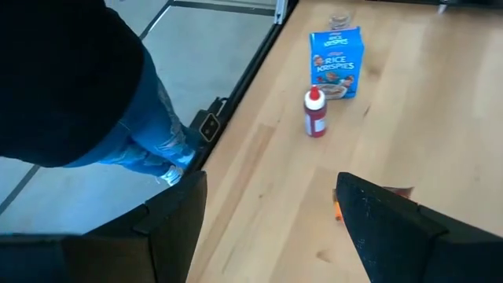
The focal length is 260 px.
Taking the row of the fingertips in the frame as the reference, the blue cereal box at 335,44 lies above it.
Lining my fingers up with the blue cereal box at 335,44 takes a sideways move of 11 cm right.
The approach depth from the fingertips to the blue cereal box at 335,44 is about 30 cm.
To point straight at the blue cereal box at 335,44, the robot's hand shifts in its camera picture up.
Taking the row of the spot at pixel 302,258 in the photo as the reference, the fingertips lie above it.
